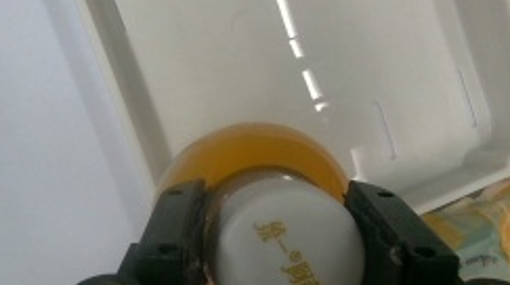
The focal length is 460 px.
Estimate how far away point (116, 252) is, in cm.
24.7
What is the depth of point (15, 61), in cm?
23.4
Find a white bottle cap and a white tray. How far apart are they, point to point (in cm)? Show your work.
White bottle cap: pixel (284, 248), depth ≈ 8.6 cm
White tray: pixel (225, 26), depth ≈ 24.6 cm
Offset across the image ≈ 10.3 cm
Depth offset = 24.6 - 8.6 = 16.0 cm
Total distance = sqrt(offset across the image^2 + depth offset^2) = sqrt(10.3^2 + 16.0^2) = 19.0 cm
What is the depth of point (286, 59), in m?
0.25
